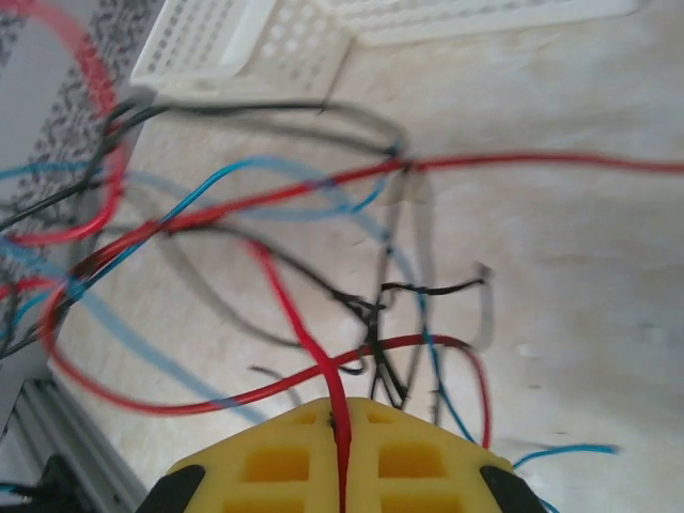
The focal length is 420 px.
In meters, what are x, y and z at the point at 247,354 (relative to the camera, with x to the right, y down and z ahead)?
(-0.072, 0.071, 0.320)

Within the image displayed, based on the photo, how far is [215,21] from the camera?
0.50 metres

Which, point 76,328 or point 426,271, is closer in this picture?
point 426,271

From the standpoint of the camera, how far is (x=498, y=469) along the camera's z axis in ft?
0.20

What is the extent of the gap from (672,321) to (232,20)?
1.778 ft

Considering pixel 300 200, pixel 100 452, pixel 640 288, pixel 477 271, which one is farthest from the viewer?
pixel 100 452

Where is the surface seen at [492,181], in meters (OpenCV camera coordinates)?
(0.083, -0.045, 0.234)

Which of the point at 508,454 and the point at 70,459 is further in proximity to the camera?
the point at 70,459

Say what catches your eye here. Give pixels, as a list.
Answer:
- single red cable (305, 332)

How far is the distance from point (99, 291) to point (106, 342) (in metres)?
0.09

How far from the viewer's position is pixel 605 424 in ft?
0.55

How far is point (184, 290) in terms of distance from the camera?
1.342 feet

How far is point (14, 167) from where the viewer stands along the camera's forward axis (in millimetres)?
584

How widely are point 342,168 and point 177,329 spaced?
8.62 inches

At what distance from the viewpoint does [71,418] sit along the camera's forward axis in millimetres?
530

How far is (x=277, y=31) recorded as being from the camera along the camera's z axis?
298 millimetres

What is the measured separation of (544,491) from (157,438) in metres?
0.31

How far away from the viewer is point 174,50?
481 mm
